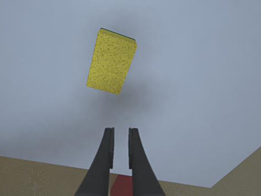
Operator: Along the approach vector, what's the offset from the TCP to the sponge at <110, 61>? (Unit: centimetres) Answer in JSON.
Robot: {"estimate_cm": 18.4}
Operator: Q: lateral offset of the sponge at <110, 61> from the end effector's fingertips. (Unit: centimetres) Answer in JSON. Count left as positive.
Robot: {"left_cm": 2.2}
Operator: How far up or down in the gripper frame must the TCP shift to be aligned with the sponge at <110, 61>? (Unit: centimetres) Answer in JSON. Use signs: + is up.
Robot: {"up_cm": 0.3}
